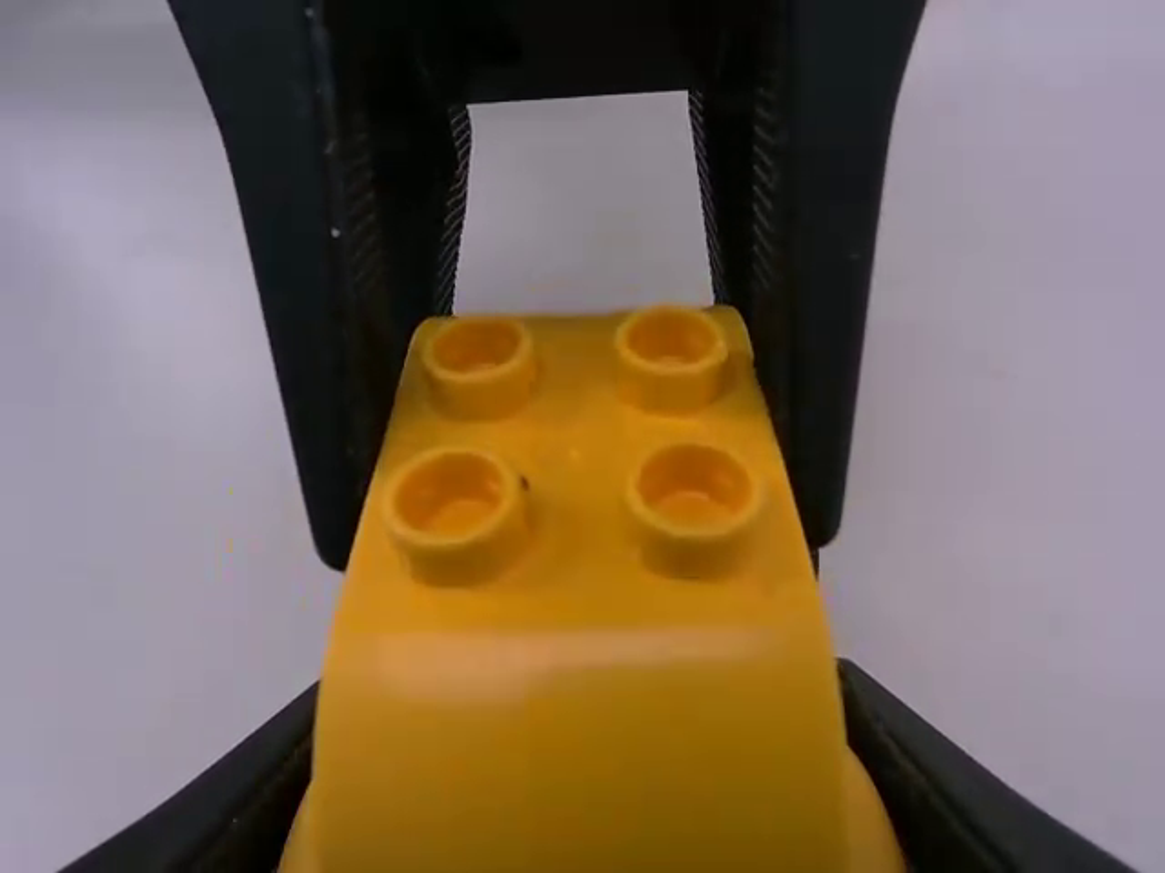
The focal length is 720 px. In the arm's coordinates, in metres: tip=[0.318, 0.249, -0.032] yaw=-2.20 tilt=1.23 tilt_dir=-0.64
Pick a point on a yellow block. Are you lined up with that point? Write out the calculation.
Yellow block: pixel (579, 677)
Going straight down, the gripper lands at: (589, 706)
Error right in the image ≈ -0.001 m
Error up in the image ≈ -0.019 m (measured in the arm's xy plane; from this camera angle, the point appears above the landing spot)
Image right, in the arm's axes = (cos(yaw), sin(yaw)) = (cos(-2.20), sin(-2.20)) = (-0.589, -0.808)
Image up, in the arm's axes = (-sin(yaw), cos(yaw)) = (0.808, -0.589)
Move = error right × image right + error up × image up = -0.001 × (-0.589, -0.808) + (-0.019) × (0.808, -0.589) = (-0.015, 0.012) m
New position = tip + move = (0.318, 0.249) + (-0.015, 0.012) = (0.303, 0.261) m
Length of the move = √((-0.015)² + 0.012²) = 0.019 m
Lined up (within 0.02 m)? 0.019 < 0.02, so yes
